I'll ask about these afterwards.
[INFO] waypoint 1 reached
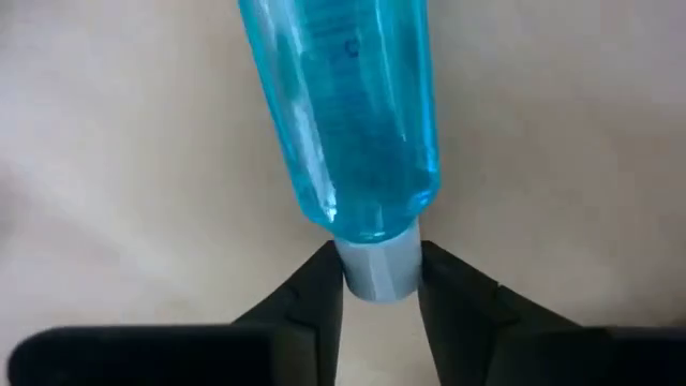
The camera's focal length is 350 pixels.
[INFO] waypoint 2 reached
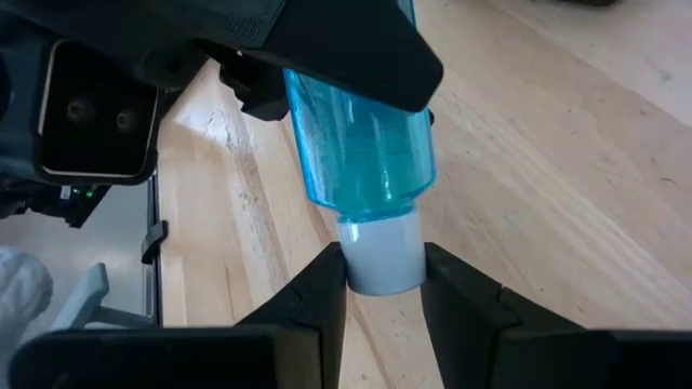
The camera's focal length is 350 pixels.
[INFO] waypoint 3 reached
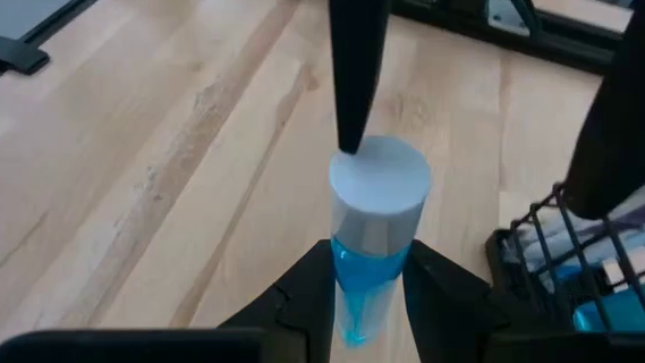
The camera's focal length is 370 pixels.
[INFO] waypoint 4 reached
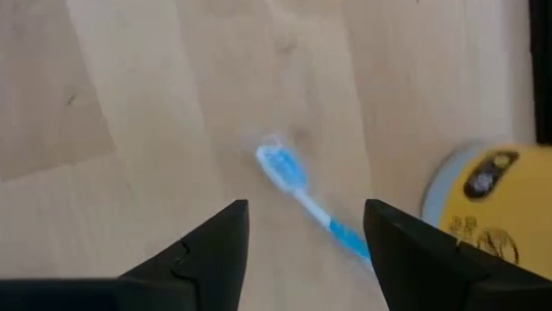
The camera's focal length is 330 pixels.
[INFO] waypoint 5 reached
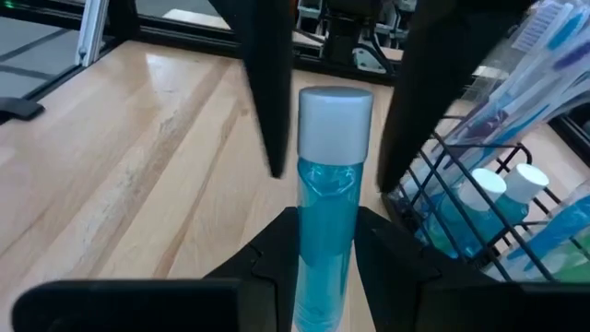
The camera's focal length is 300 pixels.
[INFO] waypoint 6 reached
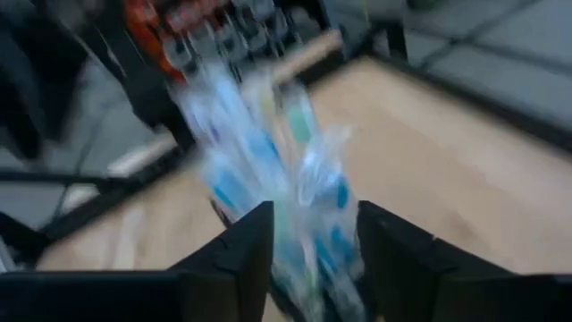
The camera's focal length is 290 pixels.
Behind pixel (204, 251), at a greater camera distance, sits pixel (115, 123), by 351.3 centimetres.
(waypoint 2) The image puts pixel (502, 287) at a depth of 7.3 centimetres.
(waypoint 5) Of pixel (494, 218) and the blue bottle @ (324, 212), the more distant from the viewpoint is pixel (494, 218).
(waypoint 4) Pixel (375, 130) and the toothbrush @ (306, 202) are 6.5 centimetres apart.
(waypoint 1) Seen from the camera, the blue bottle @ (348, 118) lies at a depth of 6.8 centimetres.
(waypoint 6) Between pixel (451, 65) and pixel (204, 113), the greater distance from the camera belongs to pixel (451, 65).
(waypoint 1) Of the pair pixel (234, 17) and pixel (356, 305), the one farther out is pixel (356, 305).
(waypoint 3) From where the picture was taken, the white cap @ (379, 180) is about 7.6 centimetres away.
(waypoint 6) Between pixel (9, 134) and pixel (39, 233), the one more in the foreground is pixel (9, 134).
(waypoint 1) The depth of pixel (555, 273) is 11.6 centimetres.
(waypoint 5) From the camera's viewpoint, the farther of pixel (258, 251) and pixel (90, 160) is pixel (90, 160).
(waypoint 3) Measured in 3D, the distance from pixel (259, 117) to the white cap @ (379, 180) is 25.2 centimetres.
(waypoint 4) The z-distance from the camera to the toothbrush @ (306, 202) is 19.0 centimetres.
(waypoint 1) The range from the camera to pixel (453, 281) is 7.5 centimetres.
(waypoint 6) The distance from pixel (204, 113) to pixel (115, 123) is 398.3 centimetres.
